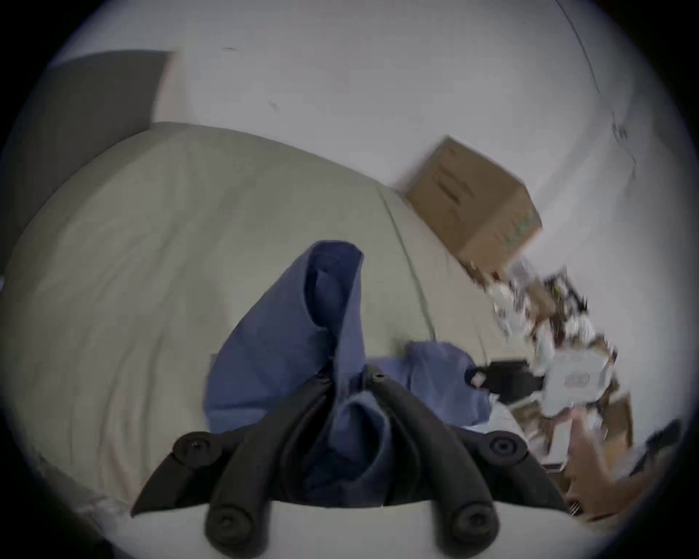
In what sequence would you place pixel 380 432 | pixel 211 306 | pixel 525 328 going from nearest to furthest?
pixel 380 432
pixel 211 306
pixel 525 328

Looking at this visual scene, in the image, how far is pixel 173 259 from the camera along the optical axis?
0.783 feet

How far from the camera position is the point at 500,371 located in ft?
0.724

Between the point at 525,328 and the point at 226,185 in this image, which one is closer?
the point at 226,185

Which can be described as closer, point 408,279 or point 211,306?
point 211,306

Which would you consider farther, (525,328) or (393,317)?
(525,328)

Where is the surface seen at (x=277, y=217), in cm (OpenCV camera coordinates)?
(-16.0, -14.1, 43.0)

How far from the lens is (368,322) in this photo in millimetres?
352

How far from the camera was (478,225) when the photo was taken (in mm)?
788

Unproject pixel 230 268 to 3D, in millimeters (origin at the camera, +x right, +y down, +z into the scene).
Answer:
(-184, -19, 287)

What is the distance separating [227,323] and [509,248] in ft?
4.452

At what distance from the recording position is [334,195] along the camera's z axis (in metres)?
0.654

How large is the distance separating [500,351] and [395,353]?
47.2 centimetres

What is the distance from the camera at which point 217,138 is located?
59.5 cm

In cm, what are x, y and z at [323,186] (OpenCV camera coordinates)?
(-9.0, -32.6, 67.0)

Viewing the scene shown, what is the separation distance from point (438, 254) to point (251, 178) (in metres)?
0.711

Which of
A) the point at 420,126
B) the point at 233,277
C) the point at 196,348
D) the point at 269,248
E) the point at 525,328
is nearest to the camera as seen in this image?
the point at 196,348

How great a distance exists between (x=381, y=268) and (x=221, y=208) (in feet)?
1.265

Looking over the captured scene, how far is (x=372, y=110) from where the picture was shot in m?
0.808

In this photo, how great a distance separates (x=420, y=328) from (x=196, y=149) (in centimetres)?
85.1

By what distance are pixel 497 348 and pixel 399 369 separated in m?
0.472

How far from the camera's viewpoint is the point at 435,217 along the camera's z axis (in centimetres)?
99.6

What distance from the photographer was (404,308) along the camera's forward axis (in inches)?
16.96
